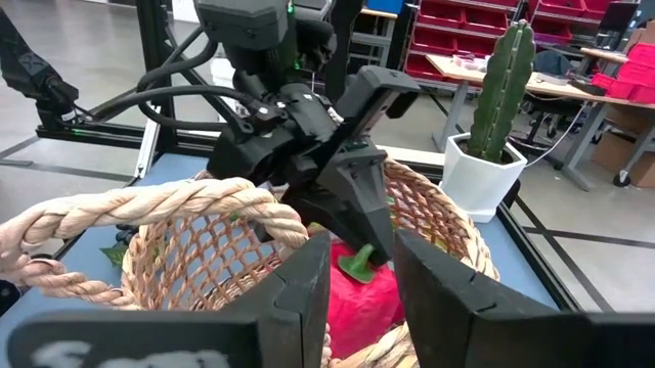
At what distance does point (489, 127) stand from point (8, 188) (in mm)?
2388

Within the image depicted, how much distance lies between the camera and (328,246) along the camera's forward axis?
0.09 metres

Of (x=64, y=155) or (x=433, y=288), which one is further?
(x=64, y=155)

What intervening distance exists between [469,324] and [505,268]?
1.869 ft

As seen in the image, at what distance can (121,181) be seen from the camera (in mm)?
1990

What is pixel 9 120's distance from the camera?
95.86 inches

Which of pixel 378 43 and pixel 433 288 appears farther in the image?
pixel 378 43

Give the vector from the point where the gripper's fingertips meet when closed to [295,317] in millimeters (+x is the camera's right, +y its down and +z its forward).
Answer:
(-16, 4, -54)

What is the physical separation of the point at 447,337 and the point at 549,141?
367.7cm

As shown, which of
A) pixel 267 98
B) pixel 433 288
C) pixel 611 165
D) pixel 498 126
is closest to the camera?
pixel 433 288

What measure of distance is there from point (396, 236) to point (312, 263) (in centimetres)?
3.4

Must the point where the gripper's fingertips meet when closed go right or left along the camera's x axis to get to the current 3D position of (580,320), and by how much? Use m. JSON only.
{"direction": "right", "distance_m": 0.017}

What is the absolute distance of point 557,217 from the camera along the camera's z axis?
2296mm

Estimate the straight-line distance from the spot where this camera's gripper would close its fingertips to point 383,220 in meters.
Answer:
0.13

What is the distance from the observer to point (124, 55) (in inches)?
152.86

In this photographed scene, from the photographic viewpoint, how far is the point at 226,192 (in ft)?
0.42

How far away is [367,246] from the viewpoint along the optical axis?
0.23 metres

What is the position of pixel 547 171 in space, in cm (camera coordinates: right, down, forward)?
(193.5, -13.0, 291.1)

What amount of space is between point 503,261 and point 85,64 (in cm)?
434.0

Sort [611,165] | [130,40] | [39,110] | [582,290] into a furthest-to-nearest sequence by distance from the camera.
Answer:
[130,40], [611,165], [582,290], [39,110]

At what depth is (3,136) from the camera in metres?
2.24

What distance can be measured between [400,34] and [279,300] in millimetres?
4045

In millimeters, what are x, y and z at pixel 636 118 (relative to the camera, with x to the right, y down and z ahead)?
(2508, -554, 2675)

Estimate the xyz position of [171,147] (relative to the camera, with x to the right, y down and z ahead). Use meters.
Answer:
(-0.345, -0.084, 0.722)

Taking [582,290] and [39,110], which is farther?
[582,290]

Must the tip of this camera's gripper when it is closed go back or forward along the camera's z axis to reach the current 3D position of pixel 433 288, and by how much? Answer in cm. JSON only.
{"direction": "back", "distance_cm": 3.6}

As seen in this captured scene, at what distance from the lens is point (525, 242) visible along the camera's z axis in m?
0.59
